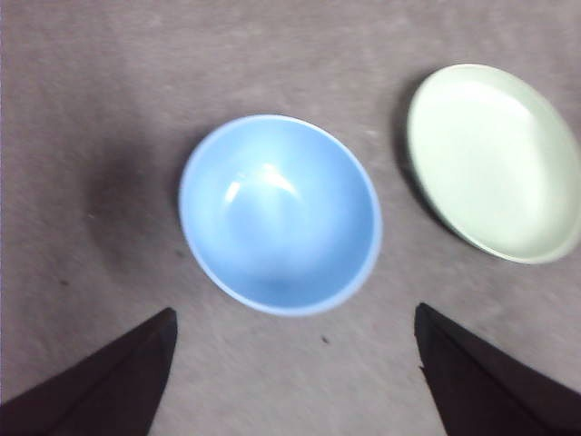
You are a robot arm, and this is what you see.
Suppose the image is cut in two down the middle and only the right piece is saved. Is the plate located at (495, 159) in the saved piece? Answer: yes
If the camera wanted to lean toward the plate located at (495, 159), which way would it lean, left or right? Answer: right
